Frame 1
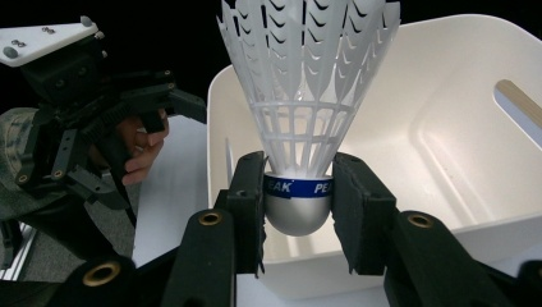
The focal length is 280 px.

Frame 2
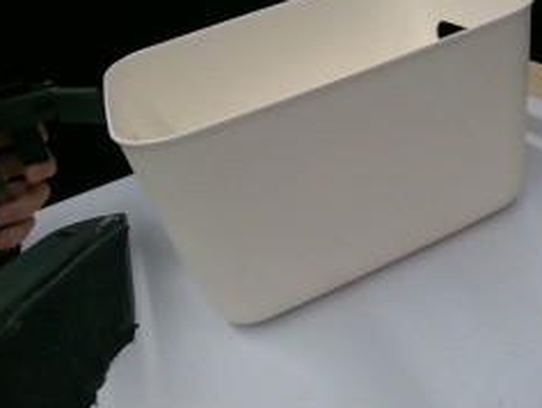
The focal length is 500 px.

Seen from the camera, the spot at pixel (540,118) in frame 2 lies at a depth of 43 centimeters.
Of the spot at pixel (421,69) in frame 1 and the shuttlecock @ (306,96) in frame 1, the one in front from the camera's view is the shuttlecock @ (306,96) in frame 1.
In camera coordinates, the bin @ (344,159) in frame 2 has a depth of 27 centimeters.
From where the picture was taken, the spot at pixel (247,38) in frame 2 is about 41 centimeters away.
